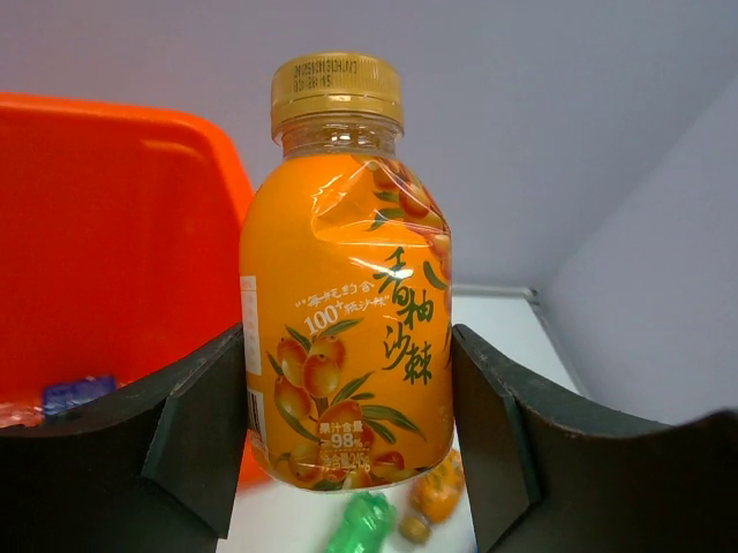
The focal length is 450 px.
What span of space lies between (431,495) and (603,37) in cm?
64.1

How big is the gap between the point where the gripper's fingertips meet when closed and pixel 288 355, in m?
0.040

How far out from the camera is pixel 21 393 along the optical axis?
49.7 cm

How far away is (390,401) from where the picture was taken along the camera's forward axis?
11.2 centimetres

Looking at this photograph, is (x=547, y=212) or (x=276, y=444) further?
(x=547, y=212)

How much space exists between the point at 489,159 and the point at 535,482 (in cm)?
70.7

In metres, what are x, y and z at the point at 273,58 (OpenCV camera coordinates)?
(-0.116, -0.265, 0.527)

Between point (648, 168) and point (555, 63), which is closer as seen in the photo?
point (555, 63)

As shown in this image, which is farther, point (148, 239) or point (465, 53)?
point (465, 53)

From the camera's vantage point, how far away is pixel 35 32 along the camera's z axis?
45.5cm

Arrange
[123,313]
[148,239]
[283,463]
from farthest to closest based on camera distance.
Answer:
1. [123,313]
2. [148,239]
3. [283,463]

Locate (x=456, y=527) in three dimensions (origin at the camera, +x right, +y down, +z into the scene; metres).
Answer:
(0.113, 0.330, 0.606)

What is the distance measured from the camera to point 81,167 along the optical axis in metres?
0.351

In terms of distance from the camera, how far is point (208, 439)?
0.339ft

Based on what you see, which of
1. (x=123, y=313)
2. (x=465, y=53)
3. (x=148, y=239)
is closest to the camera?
(x=148, y=239)

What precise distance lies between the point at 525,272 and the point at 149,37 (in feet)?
2.621

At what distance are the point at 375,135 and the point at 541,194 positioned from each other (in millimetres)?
753

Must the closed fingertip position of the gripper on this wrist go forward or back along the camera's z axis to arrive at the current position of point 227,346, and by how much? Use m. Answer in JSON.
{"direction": "back", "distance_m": 0.028}

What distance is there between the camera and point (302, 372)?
111 mm

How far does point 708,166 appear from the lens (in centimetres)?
70.8

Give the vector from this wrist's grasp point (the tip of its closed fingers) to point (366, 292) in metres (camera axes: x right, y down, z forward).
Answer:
(0.004, -0.014, -0.041)

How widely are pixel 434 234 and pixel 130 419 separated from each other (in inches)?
3.24

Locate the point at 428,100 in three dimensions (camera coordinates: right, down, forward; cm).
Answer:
(7.7, -25.0, 61.6)

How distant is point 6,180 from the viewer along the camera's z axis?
33.6 cm

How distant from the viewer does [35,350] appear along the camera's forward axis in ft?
1.527

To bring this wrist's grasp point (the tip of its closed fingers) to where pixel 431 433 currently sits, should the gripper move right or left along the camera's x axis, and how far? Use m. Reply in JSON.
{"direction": "right", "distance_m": 0.022}

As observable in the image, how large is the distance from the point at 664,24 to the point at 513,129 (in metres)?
0.228
